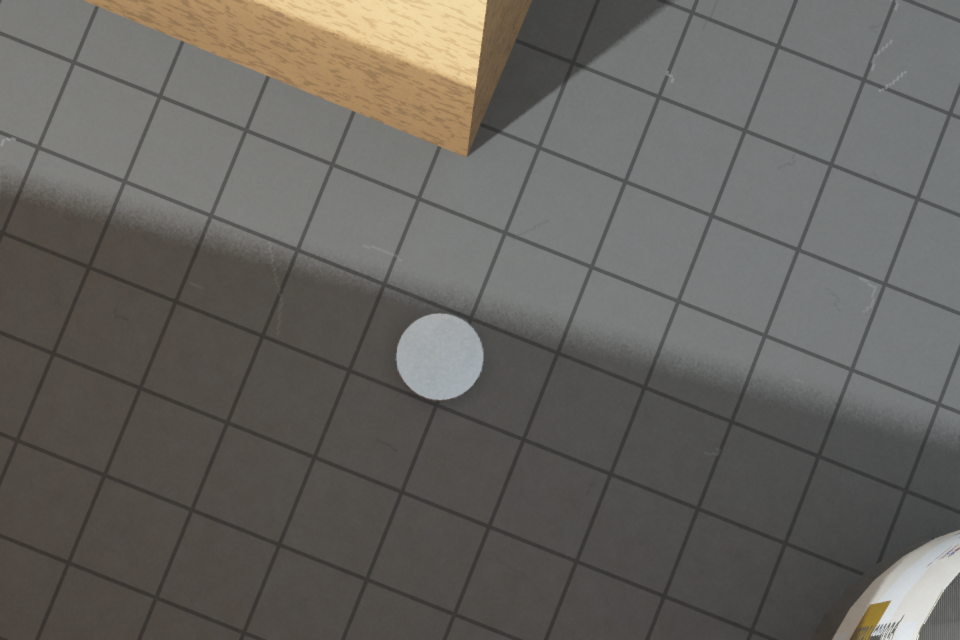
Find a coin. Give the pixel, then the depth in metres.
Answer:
[439,357], 0.711 metres

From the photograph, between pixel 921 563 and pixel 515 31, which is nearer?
pixel 921 563

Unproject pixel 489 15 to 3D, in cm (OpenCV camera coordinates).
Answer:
(0.2, -5.4, 58.3)

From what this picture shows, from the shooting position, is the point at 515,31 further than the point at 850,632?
Yes

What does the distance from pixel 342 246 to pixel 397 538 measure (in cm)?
6.5

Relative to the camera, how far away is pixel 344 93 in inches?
27.62

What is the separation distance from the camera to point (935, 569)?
1.928 feet

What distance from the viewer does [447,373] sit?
0.710 metres

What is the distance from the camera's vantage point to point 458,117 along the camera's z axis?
26.57 inches

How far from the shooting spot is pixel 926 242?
71.8cm

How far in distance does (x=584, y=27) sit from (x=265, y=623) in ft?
0.486

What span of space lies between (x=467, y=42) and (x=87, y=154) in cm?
14.5

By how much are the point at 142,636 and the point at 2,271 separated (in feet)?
0.279

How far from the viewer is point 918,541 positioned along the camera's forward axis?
71.1 centimetres

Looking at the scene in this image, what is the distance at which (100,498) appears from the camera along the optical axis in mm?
707

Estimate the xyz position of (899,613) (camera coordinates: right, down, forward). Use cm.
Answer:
(7.6, 5.3, 59.1)

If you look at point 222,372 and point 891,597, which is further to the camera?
point 222,372

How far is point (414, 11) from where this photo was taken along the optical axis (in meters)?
0.590
